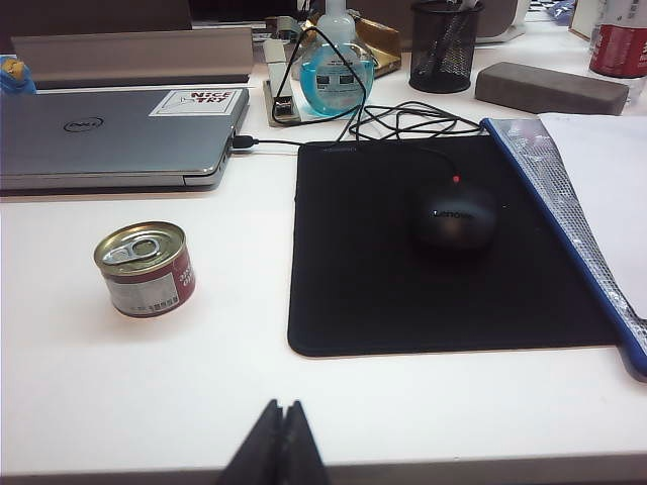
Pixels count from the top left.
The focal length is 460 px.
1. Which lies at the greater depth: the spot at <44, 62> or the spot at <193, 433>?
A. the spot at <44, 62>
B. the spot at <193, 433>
A
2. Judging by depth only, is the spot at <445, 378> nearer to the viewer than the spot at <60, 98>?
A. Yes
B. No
A
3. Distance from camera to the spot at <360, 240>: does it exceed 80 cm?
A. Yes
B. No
B
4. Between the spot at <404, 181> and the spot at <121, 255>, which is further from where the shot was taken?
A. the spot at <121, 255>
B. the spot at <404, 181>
B
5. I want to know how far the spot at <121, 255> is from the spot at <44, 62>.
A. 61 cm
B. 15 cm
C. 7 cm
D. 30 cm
A
